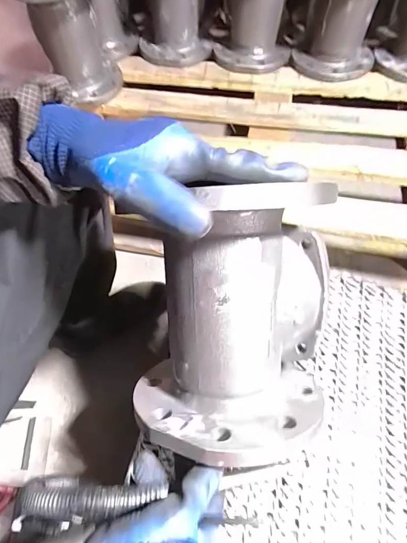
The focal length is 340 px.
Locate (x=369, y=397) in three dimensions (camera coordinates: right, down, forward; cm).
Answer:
(21.2, 16.4, 44.2)

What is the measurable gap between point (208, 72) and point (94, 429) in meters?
0.86

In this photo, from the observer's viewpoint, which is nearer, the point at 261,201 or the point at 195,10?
the point at 261,201

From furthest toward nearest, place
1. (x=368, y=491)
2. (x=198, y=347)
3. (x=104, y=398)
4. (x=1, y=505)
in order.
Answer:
(x=104, y=398), (x=1, y=505), (x=368, y=491), (x=198, y=347)

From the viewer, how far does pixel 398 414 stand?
1.420 ft

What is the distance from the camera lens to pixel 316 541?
0.36 meters

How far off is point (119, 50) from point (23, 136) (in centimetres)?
80.4

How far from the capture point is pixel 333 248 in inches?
30.69

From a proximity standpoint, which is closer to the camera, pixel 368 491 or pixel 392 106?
pixel 368 491

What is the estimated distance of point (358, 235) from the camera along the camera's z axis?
60.7 centimetres

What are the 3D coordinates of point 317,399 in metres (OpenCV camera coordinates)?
(0.111, 0.126, 0.332)

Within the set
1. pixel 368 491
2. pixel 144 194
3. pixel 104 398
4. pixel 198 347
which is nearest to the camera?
pixel 144 194

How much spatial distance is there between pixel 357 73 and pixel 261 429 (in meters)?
0.84

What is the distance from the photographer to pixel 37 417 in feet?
1.88

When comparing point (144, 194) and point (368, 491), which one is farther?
point (368, 491)

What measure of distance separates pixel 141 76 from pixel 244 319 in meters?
0.80

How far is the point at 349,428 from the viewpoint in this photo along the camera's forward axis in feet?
1.37

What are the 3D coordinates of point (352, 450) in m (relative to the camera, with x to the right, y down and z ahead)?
(0.177, 0.216, 0.405)

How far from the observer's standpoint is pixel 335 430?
41.6 cm

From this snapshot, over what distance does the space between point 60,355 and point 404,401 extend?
0.59 metres

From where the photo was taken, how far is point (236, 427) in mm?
290

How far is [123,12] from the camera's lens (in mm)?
882

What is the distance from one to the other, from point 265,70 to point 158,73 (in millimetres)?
260
